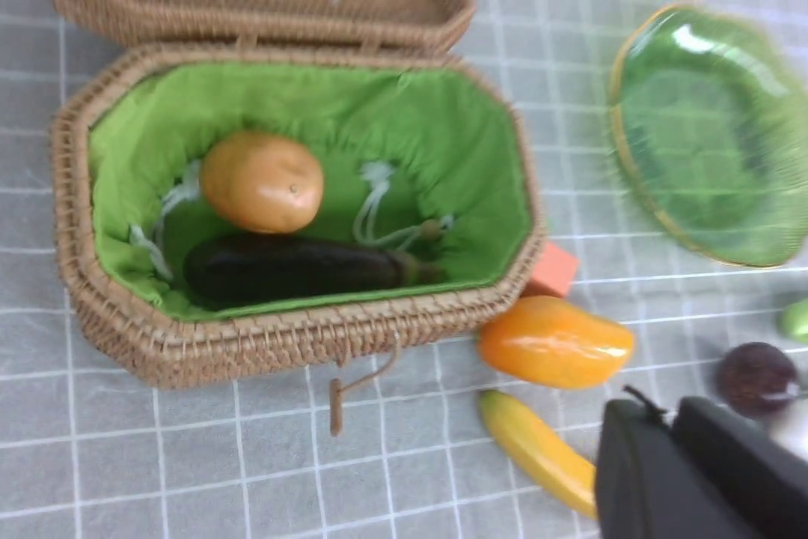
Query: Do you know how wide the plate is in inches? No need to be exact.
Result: 9 inches
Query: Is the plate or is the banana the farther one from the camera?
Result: The plate
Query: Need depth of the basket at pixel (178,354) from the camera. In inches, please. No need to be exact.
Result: 13 inches
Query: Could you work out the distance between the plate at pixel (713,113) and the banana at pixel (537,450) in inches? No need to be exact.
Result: 15 inches
